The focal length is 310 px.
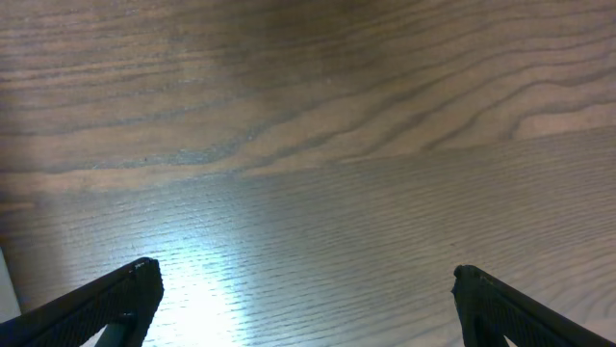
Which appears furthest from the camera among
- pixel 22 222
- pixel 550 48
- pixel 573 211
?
pixel 573 211

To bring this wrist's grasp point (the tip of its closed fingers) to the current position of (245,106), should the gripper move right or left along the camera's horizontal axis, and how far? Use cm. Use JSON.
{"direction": "left", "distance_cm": 4.2}

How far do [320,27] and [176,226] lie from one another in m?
0.18

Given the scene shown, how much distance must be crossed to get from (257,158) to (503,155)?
201mm

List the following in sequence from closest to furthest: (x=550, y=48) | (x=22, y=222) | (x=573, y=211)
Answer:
(x=22, y=222) < (x=550, y=48) < (x=573, y=211)

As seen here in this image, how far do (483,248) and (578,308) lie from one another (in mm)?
122

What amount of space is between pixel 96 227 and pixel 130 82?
105 millimetres

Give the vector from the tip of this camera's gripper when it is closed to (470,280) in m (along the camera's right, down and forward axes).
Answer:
(0.046, -0.005, -0.008)

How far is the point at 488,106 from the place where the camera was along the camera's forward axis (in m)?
0.25

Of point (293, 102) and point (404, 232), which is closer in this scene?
point (293, 102)

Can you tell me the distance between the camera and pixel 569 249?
278mm

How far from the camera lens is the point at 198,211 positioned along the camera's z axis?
8.97 inches

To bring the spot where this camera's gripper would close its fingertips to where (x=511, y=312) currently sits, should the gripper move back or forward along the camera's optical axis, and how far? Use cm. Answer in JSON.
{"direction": "back", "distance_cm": 2.5}

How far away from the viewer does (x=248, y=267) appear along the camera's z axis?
0.783 ft

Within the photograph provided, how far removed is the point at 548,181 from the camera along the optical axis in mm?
265

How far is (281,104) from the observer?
226 mm

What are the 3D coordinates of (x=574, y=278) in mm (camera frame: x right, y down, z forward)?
(246, 97, 283)

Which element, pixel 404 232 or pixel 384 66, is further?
pixel 404 232

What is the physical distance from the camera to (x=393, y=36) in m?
0.23

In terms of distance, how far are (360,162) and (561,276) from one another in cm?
22.0

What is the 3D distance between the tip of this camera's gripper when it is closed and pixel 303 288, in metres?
0.16

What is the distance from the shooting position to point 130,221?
22.2 cm

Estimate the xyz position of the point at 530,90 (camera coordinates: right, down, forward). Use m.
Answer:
(0.183, -0.067, 0.251)

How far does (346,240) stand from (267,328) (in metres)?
0.09

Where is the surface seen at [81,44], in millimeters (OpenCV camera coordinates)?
(-147, -84, 203)

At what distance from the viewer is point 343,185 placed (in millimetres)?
240

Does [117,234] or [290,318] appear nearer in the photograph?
[117,234]
